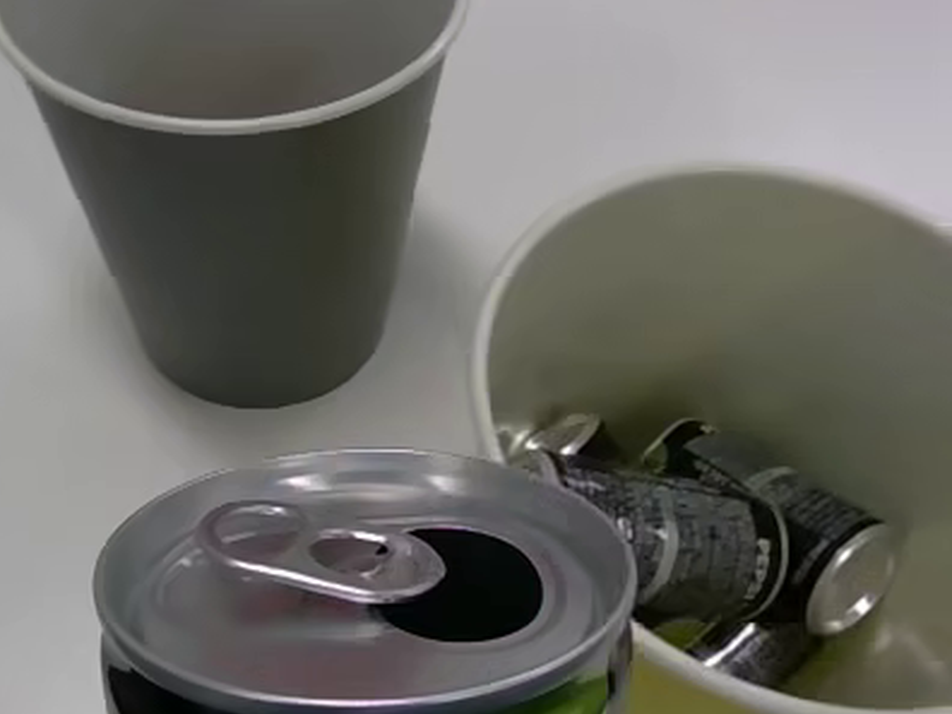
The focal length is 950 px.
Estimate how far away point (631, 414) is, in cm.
45.6
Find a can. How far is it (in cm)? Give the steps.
Position in the image: (837, 566)
Endpoints: (692, 419), (874, 604)
Apparent size = √((874 - 692)² + (604 - 419)²) = 260 px
True size ≈ 11.1 cm
Depth = focal length × true size / apparent size = 950 × 11.1 / 260 = 40.6 cm
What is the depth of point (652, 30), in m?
0.769
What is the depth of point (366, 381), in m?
0.574
